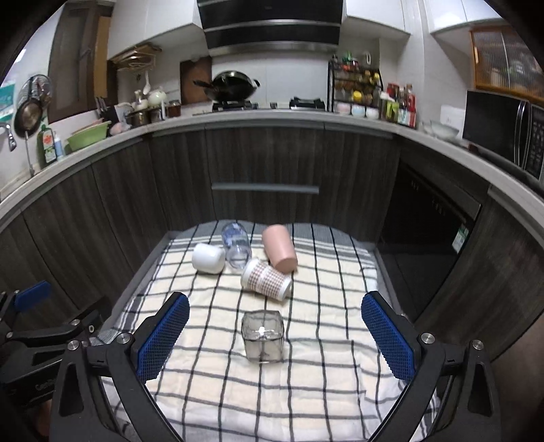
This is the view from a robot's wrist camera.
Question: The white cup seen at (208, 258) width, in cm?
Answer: About 8.2 cm.

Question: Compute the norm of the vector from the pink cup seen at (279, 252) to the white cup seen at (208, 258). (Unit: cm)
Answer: About 16.5 cm.

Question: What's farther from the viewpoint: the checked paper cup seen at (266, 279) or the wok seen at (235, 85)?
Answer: The wok is further.

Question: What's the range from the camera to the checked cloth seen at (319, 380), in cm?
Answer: Close to 28.4 cm.

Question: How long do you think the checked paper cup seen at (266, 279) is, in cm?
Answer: Around 10.4 cm long.

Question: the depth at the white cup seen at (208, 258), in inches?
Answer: About 18.3 in.

